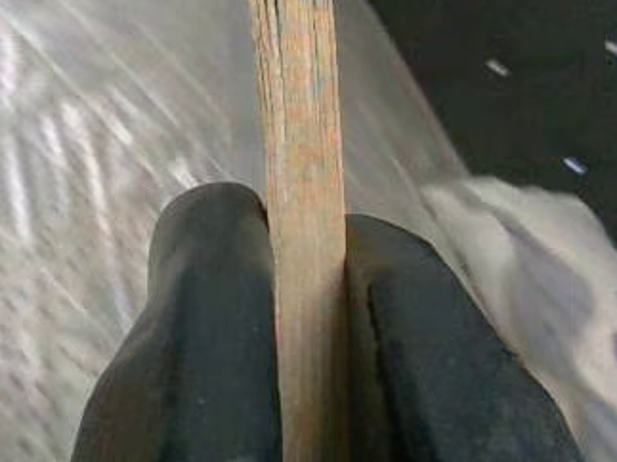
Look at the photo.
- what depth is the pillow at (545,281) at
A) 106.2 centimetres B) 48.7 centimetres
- A) 106.2 centimetres
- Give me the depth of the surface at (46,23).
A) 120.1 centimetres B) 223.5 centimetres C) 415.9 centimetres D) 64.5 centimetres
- D) 64.5 centimetres
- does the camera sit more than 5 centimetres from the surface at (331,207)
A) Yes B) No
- A) Yes
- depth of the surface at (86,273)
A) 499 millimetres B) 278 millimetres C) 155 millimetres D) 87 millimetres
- A) 499 millimetres
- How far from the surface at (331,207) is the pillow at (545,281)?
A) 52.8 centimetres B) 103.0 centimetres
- B) 103.0 centimetres
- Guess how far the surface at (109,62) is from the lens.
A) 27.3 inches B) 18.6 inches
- A) 27.3 inches
